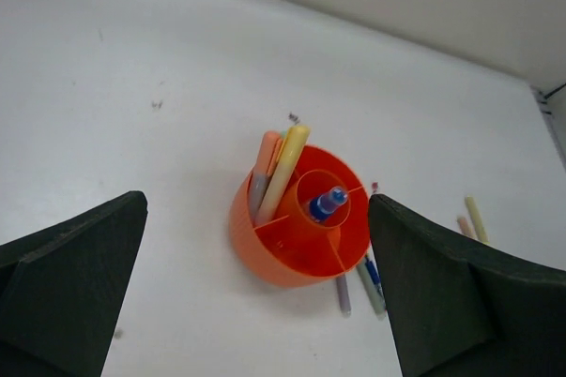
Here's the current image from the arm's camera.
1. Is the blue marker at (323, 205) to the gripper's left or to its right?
Right
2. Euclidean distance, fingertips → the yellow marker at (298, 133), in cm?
Approximately 21 centimeters
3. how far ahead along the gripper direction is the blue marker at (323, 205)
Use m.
Approximately 0.10 meters
